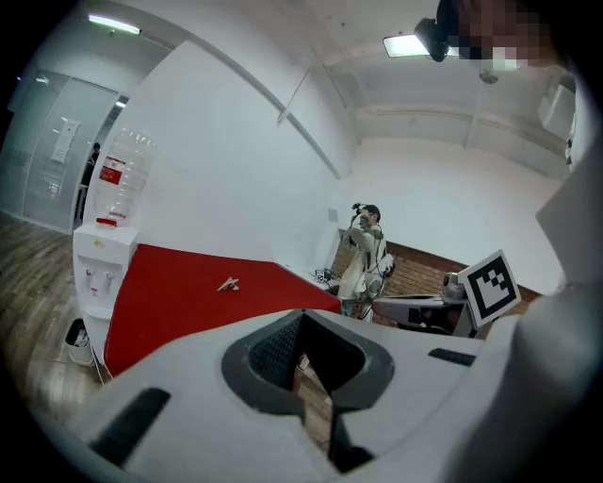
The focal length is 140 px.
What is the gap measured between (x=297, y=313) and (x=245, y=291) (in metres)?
0.688

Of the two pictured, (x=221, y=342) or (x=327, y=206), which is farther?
(x=327, y=206)

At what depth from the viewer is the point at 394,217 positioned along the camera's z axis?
67.90 inches

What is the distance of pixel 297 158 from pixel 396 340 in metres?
1.578

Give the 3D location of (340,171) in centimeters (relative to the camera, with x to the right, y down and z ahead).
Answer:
(57.3, -102.9, 194.0)

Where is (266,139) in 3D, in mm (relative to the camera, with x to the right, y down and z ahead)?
(-299, -856, 1030)

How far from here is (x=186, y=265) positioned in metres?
0.654

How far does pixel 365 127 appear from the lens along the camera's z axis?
6.301 ft

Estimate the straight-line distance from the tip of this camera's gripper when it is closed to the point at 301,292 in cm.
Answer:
90.7

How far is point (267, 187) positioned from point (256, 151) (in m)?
0.313

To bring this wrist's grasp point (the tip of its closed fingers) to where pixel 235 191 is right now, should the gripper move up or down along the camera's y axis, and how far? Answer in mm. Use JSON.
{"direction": "up", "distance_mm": 429}

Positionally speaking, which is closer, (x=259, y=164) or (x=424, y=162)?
(x=259, y=164)

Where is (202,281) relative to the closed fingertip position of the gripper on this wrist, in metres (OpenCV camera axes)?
(-0.492, 0.145, 0.485)

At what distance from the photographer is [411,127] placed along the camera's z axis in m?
1.541

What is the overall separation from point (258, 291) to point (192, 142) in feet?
3.298

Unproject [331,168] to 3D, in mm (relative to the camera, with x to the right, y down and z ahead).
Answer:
(406, -1001, 1819)

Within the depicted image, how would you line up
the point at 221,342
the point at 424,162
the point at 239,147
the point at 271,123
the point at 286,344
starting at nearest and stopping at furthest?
the point at 221,342 → the point at 286,344 → the point at 239,147 → the point at 271,123 → the point at 424,162

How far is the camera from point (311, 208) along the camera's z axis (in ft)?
5.777

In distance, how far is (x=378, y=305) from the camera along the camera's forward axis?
0.596ft

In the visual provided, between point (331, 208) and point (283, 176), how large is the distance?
0.986 metres

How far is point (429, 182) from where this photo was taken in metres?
1.513

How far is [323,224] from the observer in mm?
2078

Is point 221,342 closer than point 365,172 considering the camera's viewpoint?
Yes

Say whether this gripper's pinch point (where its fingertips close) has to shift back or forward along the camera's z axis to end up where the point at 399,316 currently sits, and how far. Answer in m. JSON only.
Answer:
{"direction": "forward", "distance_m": 0.037}

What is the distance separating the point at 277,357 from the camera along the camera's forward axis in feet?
0.246

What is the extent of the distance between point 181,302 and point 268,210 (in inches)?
39.81

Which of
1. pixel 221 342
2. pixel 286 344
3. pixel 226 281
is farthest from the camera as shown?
pixel 226 281
